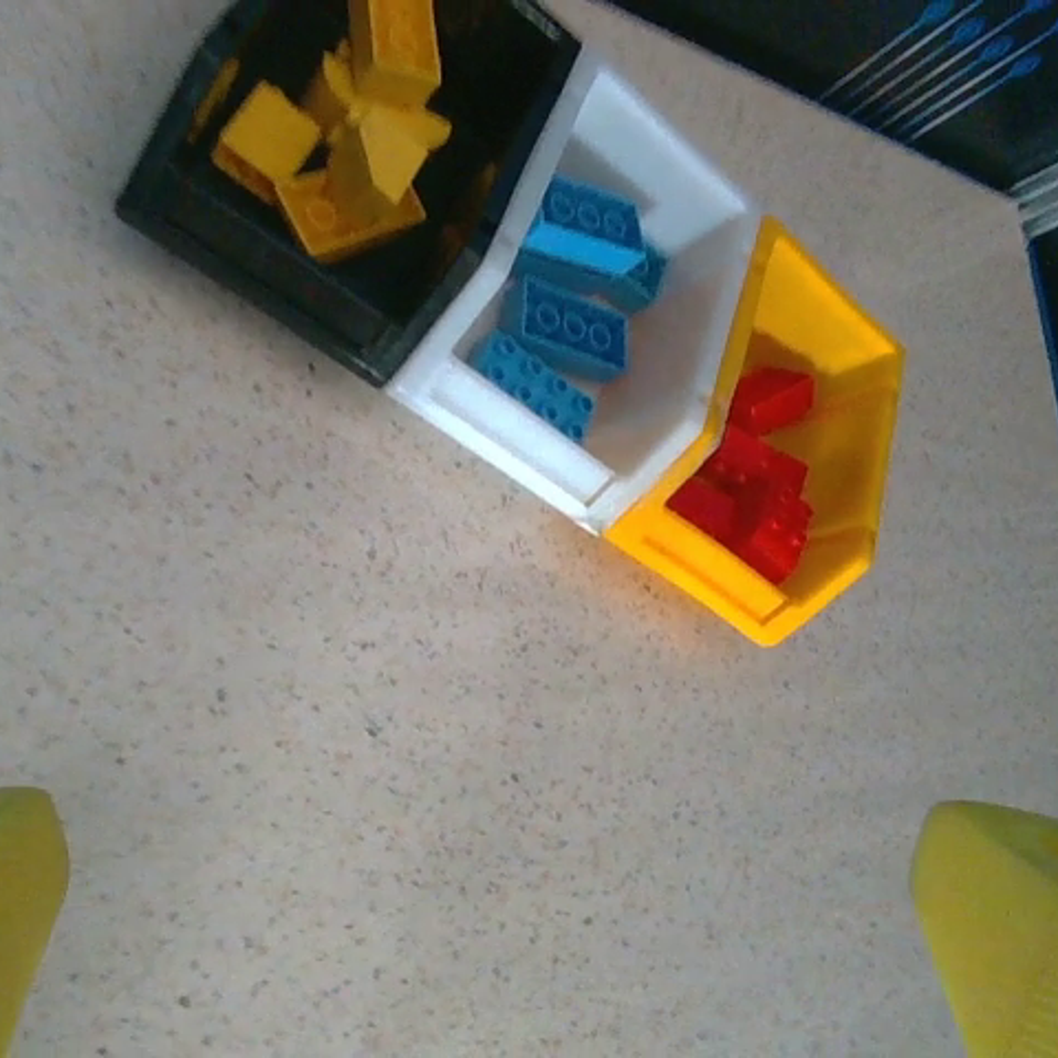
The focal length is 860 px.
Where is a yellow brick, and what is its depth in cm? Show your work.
Location: (393, 31)
Opposite edges: (353, 52), (437, 52)
Size in pixels = 437 - 353 = 84 px
Actual size ~ 3.6 cm
Depth = focal length * actual size / size in pixels = 860 * 3.6 / 84 = 36.9 cm
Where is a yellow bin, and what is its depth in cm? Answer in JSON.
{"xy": [790, 303], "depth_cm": 46.2}
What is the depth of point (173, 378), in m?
0.337
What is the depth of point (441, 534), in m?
0.387
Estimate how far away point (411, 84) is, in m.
0.360
